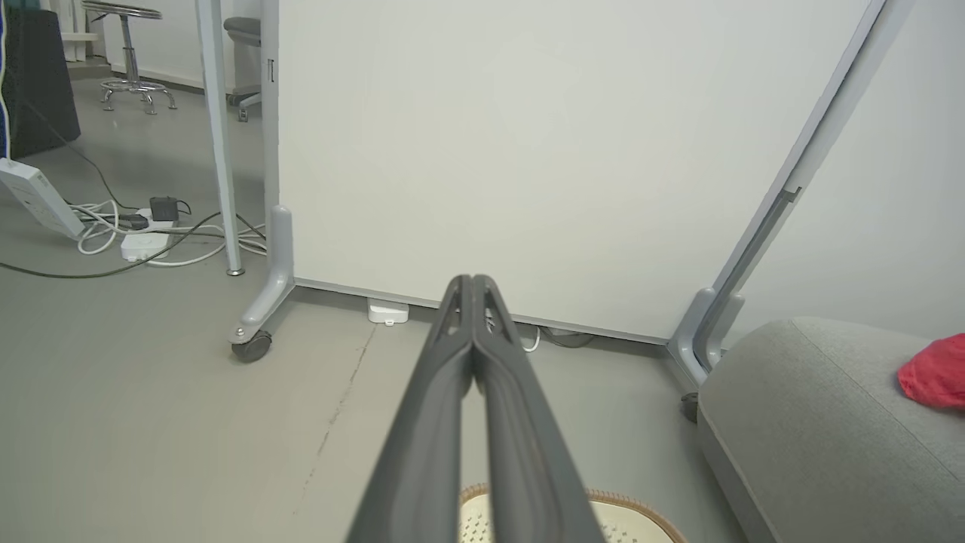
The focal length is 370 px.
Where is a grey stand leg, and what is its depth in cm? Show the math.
Location: (249, 340)
Edges: (244, 361), (291, 222)
Apparent size = √((291 - 244)² + (361 - 222)²) = 147 px
Real size ≈ 29.0 cm
Distance = focal length · real size / apparent size = 370 · 29.0 / 147 = 73.0 cm
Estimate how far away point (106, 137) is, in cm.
159.8
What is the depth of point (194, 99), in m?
2.479
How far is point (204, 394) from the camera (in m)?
0.620
